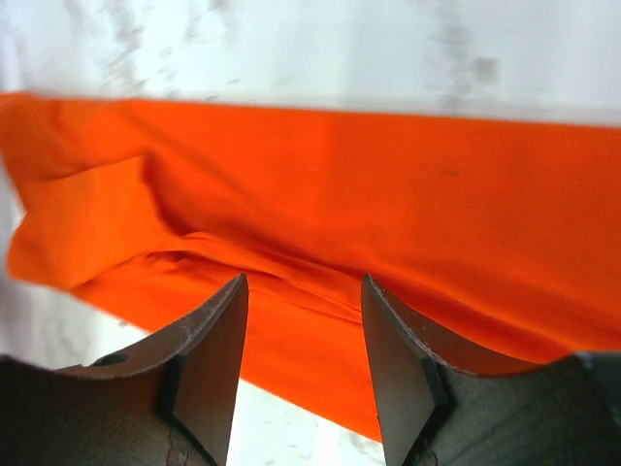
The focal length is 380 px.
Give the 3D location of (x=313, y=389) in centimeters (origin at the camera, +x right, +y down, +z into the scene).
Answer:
(0.4, 11.1, 26.8)

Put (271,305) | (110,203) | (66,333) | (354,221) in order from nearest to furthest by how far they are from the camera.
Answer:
(354,221) < (271,305) < (110,203) < (66,333)

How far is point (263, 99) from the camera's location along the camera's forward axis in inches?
10.27

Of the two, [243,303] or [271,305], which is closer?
[243,303]

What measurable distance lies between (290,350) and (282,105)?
17.1cm

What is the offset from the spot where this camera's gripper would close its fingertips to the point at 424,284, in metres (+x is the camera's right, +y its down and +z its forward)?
(0.068, 0.008, 0.067)

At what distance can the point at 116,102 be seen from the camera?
315 millimetres

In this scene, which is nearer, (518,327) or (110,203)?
(518,327)

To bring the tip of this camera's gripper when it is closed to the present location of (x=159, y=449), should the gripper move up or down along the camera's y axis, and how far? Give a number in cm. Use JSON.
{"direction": "down", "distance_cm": 1.7}

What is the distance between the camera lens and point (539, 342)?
0.621 ft

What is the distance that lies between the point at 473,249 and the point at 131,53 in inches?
12.10

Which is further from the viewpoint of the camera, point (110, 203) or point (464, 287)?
point (110, 203)

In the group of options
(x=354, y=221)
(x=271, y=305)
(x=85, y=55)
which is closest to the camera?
(x=354, y=221)

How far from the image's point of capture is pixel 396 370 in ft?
0.30

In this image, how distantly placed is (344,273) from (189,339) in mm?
162

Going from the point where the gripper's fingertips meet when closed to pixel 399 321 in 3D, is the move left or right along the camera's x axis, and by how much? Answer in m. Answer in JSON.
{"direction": "right", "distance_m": 0.025}

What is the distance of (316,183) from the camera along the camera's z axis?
0.24 meters

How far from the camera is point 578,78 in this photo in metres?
0.18

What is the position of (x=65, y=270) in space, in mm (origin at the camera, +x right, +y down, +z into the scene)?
(-245, 37, 379)

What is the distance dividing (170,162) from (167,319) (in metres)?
0.13

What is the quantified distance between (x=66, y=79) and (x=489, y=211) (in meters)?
0.39

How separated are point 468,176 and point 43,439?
0.20 m

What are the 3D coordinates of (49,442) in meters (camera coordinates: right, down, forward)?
(-0.028, 0.023, 0.041)

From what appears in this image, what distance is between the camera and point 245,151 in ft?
0.87

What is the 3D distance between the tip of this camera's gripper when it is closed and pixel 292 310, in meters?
0.12

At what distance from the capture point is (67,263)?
0.37 meters

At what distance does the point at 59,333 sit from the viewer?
1.438ft
